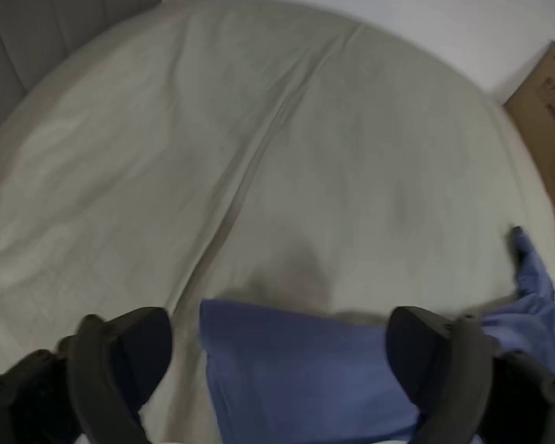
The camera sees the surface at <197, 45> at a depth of 25.5 centimeters.
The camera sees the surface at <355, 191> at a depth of 18.3 centimeters.
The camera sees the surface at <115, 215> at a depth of 14.2 centimeters.
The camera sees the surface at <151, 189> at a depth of 15.5 centimeters.
